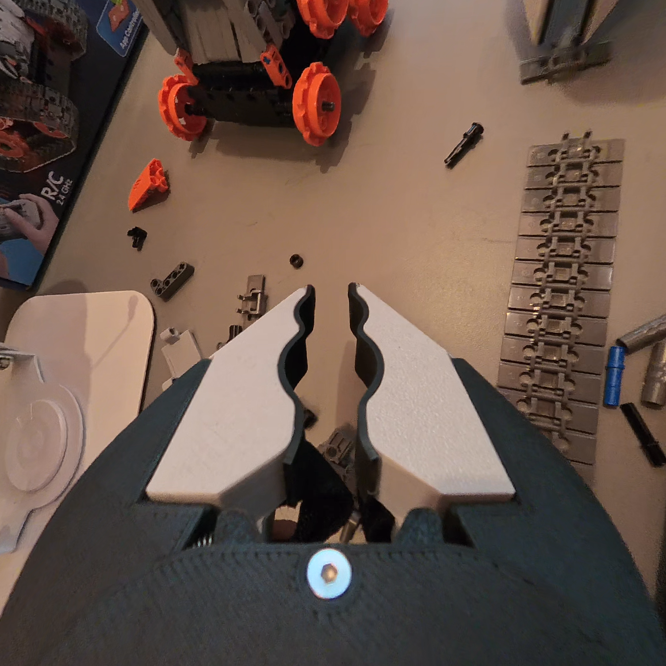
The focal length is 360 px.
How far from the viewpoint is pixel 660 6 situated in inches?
6.59

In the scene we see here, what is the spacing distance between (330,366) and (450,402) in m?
0.117

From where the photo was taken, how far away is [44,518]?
0.805 feet

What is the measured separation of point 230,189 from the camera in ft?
0.816

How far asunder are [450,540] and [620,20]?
251 mm

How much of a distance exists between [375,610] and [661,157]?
21.0cm

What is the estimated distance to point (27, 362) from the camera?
28.0cm

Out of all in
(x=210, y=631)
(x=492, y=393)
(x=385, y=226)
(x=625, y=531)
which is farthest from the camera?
(x=385, y=226)

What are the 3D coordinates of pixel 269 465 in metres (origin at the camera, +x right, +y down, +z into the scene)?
(-0.012, 0.025, 0.068)

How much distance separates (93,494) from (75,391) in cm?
24.5

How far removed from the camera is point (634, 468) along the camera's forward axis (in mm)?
140

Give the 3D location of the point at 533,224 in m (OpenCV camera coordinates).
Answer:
(0.096, -0.052, 0.170)

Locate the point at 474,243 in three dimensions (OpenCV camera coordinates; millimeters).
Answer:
(71, -46, 179)

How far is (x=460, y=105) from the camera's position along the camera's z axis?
0.644 feet

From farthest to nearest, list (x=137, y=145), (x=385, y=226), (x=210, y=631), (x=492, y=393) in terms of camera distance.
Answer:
(x=137, y=145), (x=385, y=226), (x=492, y=393), (x=210, y=631)

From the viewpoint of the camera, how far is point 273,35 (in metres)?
0.184

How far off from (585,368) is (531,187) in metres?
0.089

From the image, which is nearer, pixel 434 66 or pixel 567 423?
pixel 567 423

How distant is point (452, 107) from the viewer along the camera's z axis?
0.649 feet

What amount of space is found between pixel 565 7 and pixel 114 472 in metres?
0.283

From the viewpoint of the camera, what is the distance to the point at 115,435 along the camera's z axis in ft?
0.782

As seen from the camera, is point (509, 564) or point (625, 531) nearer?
point (509, 564)
